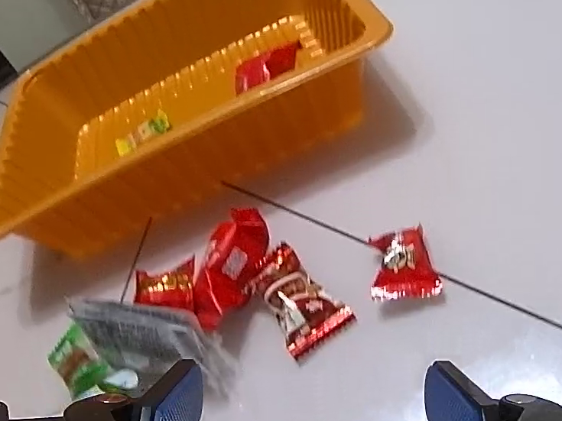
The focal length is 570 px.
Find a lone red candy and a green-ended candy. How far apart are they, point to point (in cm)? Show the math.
Lone red candy: pixel (404, 265), depth: about 25.5 cm
Green-ended candy: pixel (79, 357), depth: about 29.4 cm
Gap in the image plane: about 18.0 cm
Depth gap = 29.4 - 25.5 = 3.9 cm
Distance = sqrt(gap in the image plane^2 + depth gap^2) = sqrt(18.0^2 + 3.9^2) = 18.4 cm
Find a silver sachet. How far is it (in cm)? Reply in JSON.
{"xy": [147, 330], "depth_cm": 24.7}
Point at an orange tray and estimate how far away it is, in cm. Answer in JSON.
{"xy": [193, 173], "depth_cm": 33.9}
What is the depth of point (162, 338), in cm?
24.6
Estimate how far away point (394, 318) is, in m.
0.262
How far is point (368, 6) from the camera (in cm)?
30.3
